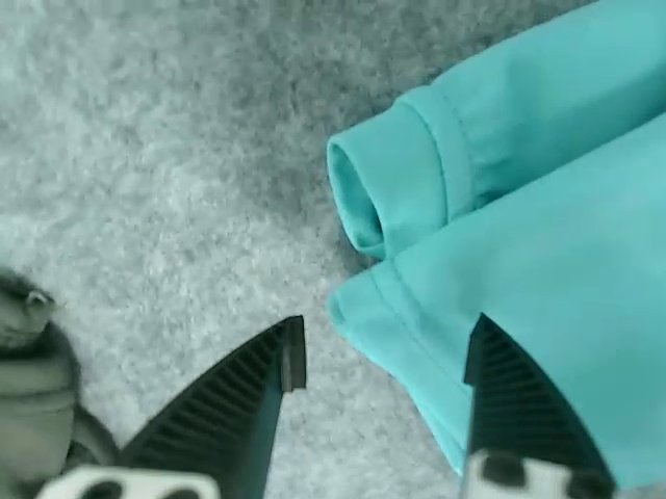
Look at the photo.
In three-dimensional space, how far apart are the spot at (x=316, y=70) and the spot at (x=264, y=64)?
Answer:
~0.5 inches
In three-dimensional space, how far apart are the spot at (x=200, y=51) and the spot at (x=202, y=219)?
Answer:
~1.7 inches
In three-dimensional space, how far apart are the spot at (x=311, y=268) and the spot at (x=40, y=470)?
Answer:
~4.5 inches
